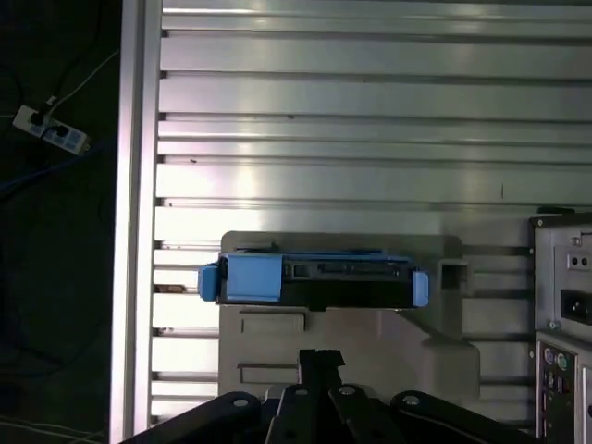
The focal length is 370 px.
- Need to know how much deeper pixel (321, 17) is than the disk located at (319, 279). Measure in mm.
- by 162 mm
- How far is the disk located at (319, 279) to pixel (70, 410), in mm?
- About 1284 mm.
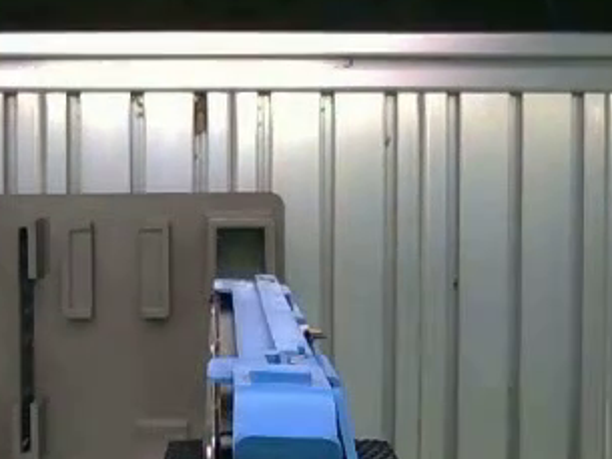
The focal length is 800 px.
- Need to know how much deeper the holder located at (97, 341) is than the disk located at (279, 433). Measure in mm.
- by 355 mm
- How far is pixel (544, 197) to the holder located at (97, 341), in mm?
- About 294 mm.
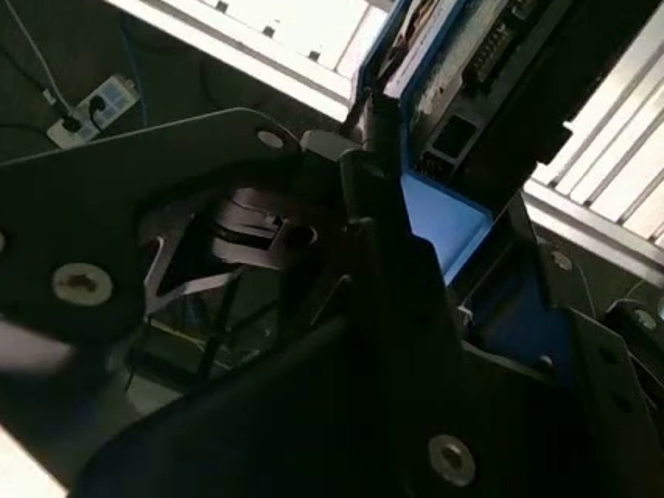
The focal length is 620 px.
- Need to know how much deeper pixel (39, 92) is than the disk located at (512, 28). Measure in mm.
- by 1299 mm
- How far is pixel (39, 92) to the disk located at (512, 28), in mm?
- About 1497 mm.
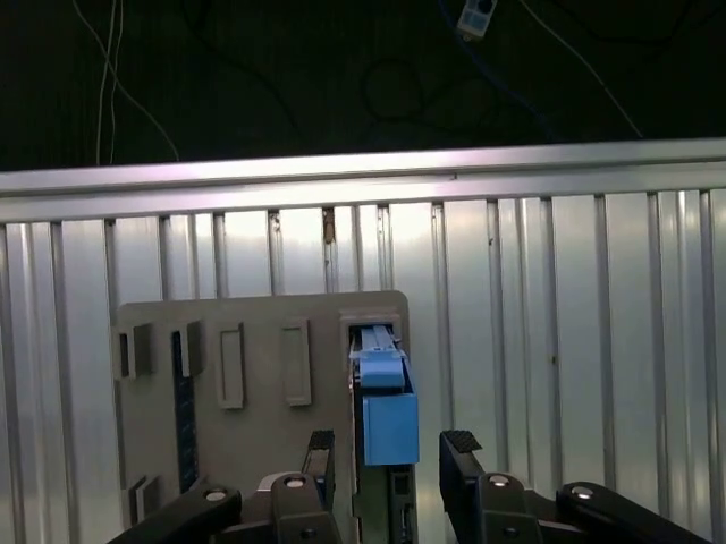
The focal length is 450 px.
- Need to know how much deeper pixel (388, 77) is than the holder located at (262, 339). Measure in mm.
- by 800 mm
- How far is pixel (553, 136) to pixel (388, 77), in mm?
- About 439 mm.
